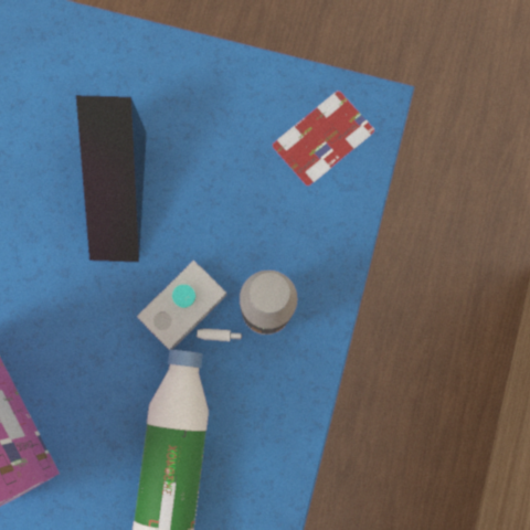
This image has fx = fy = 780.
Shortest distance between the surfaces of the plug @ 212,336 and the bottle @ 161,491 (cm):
1.7 centimeters
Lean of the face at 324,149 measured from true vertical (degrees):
90 degrees
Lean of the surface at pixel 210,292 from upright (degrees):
90 degrees
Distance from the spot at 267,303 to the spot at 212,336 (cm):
14.8 centimeters
